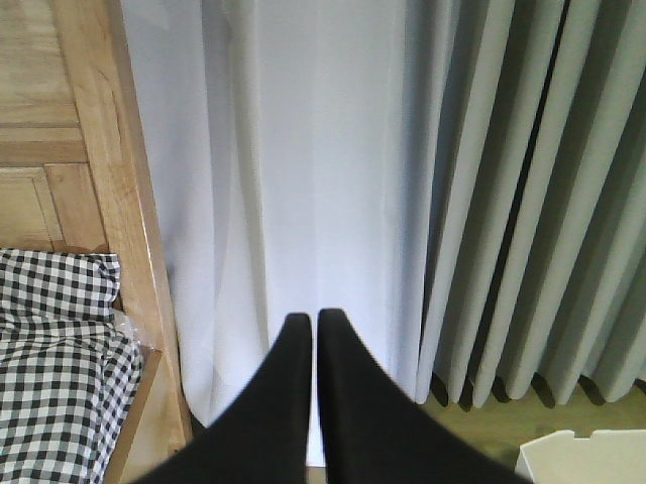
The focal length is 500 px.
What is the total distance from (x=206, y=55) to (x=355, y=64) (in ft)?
0.775

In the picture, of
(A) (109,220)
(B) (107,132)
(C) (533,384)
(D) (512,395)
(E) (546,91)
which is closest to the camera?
(B) (107,132)

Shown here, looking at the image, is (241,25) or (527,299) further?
(527,299)

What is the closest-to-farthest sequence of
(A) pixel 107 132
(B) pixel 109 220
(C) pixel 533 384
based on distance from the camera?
(A) pixel 107 132 → (B) pixel 109 220 → (C) pixel 533 384

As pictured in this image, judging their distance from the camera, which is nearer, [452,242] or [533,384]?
[452,242]

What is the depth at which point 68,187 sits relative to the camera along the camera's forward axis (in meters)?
0.728

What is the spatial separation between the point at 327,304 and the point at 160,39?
20.86 inches

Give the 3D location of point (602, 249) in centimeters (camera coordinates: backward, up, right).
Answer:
(-105.7, -5.9, 60.3)

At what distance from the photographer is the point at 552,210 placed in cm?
103.4

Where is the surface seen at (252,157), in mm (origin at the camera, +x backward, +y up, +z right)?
(-764, 97, -93)

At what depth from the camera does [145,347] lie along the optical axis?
0.853m

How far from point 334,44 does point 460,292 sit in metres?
0.642

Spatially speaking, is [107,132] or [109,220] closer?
[107,132]

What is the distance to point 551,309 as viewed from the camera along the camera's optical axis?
3.682 feet

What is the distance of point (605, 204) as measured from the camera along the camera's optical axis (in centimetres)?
104.0

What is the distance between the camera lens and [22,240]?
30.29 inches

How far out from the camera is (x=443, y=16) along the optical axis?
0.787 m

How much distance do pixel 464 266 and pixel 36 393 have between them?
83.2 cm

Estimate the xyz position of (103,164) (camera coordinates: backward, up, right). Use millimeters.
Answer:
(-704, 79, -296)

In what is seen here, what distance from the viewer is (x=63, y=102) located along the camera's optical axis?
26.32 inches

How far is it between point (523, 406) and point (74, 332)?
3.563 ft

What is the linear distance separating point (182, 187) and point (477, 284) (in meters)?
0.646

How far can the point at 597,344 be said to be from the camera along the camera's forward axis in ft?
4.041
